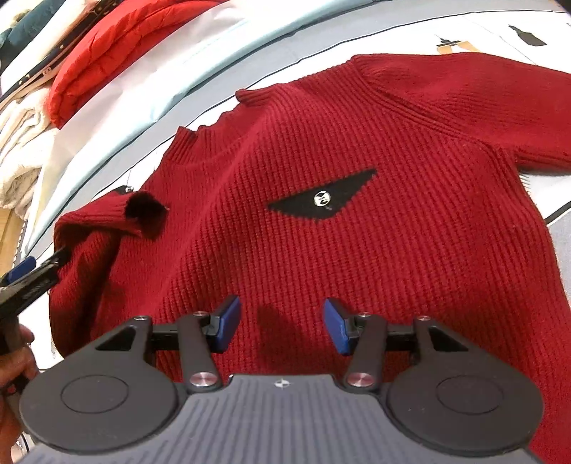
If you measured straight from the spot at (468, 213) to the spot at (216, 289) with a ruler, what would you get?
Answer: 6.8 in.
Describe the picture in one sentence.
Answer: A dark red garment with a small black triangular patch and a metal snap lies spread on a light surface, with black gripper jaws with blue tips in front and more fabric items at the upper left.
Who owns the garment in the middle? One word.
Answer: Unknown
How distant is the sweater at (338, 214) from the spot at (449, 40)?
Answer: 12.3 in.
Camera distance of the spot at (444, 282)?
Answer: 5.4 in.
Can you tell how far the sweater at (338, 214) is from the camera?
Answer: 7.1 in.
